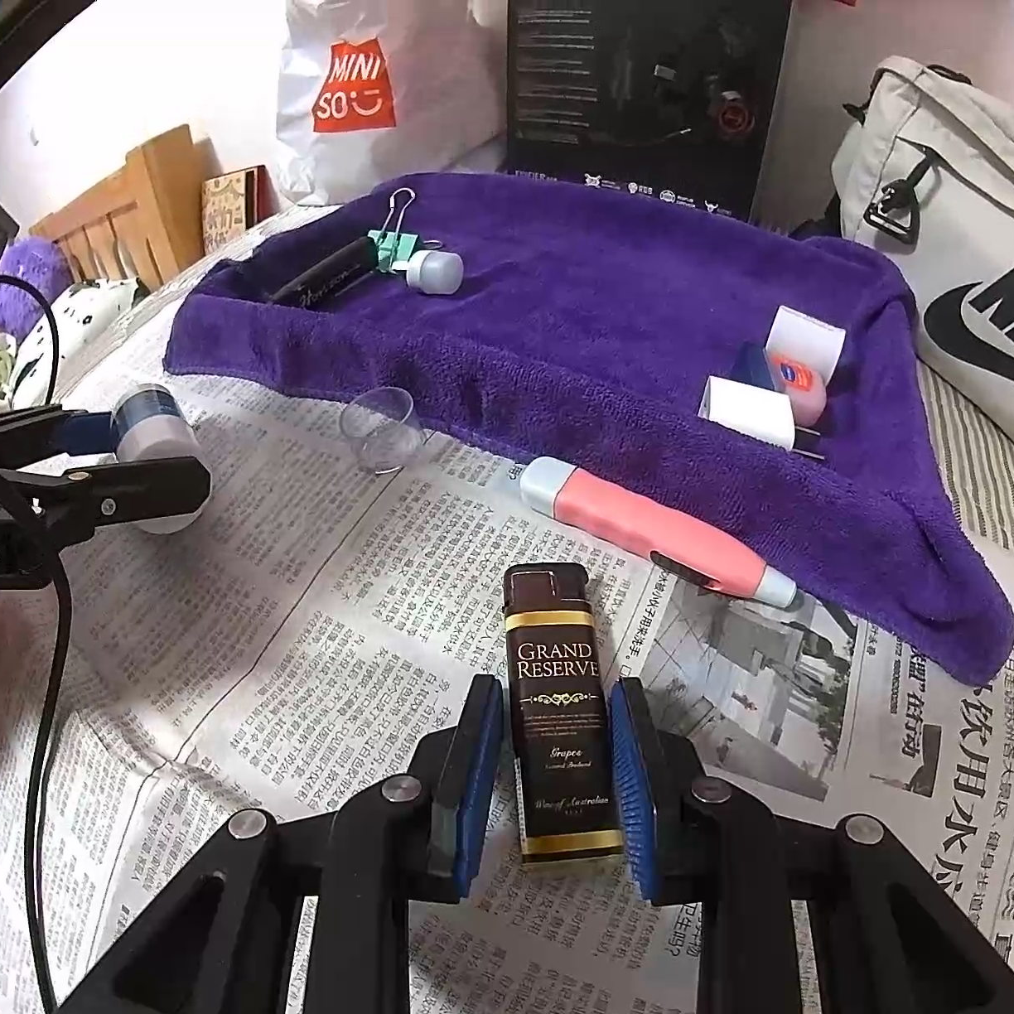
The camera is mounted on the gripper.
Question: With the pink tin at pixel [799, 382] as reference, answer right or left: where is the purple towel at pixel [588, 330] in the image?
Answer: left

Question: To place the purple towel at pixel [588, 330] at the dark brown lighter, would a person move it down or up in the picture?
Answer: down

Question: What vertical direction in the picture is the dark brown lighter from the pink tin at pixel [799, 382], up or down?
Answer: down

Question: The pink tin at pixel [799, 382]: which way does the dark brown lighter have to move to get there, right or left?
Answer: right

Question: So the gripper opens to 0.012 metres. Is the dark brown lighter too wide for it? (yes/no)
Answer: Yes

